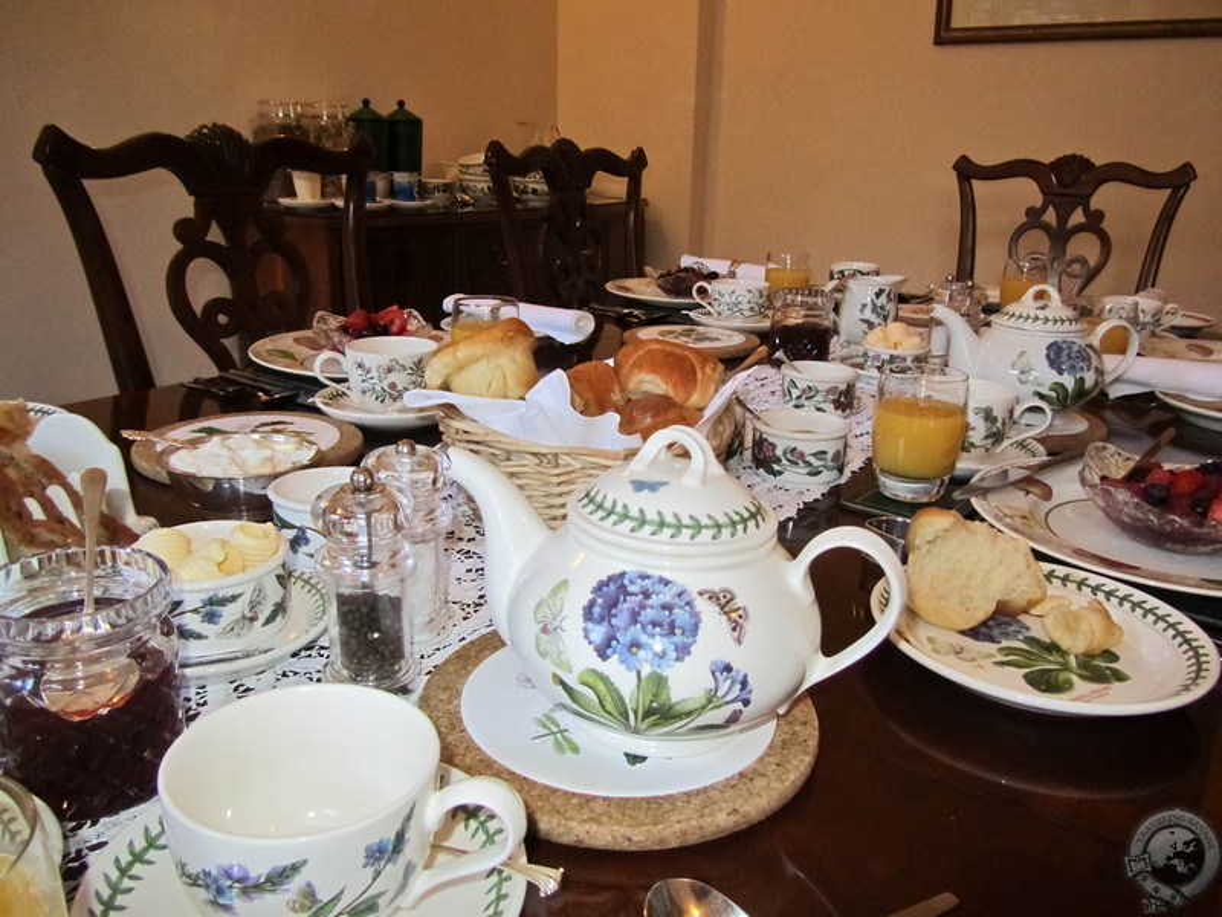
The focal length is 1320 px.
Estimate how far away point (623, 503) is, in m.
0.728
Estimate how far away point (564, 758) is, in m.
0.732
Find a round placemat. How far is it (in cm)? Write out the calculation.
Position in the image: (628, 813)
Edge pixels: (442, 743), (787, 801)
Span in the image = √((787 - 442)² + (801 - 743)²) = 350 px
Physical span ≈ 18.6 cm
Distance = focal length × physical span / span in the image = 1320 × 18.6 / 350 = 70.1 cm
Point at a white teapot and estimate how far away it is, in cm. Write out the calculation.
Position in the image: (660, 596)
Edge pixels: (486, 550), (866, 651)
Span in the image = √((866 - 486)² + (651 - 550)²) = 393 px
Physical span ≈ 21.5 cm
Distance = focal length × physical span / span in the image = 1320 × 21.5 / 393 = 72.2 cm
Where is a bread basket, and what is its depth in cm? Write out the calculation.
Position in the image: (553, 462)
Edge pixels: (449, 443), (724, 459)
Span in the image = √((724 - 449)² + (459 - 443)²) = 275 px
Physical span ≈ 21.1 cm
Distance = focal length × physical span / span in the image = 1320 × 21.1 / 275 = 101.3 cm
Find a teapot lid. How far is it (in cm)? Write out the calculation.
Position in the image: (672, 500)
Edge pixels: (576, 492), (772, 511)
Span in the image = √((772 - 576)² + (511 - 492)²) = 197 px
Physical span ≈ 10.9 cm
Distance = focal length × physical span / span in the image = 1320 × 10.9 / 197 = 73.0 cm
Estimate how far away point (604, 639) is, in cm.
70.7
